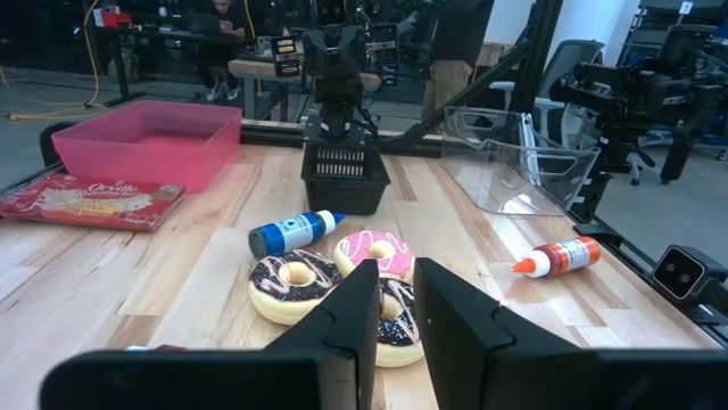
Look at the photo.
What would you say the width of the red candy-colour bottle at pixel [557, 257] is, in cm? A rough figure will do. Use a full sentence.
=> The red candy-colour bottle at pixel [557, 257] is roughly 3 centimetres across.
What distance is the red candy-colour bottle at pixel [557, 257] from the camera at, in cm? A rough figure will do. Use a full sentence.
=> As far as I can tell, the red candy-colour bottle at pixel [557, 257] is 40 centimetres from the camera.
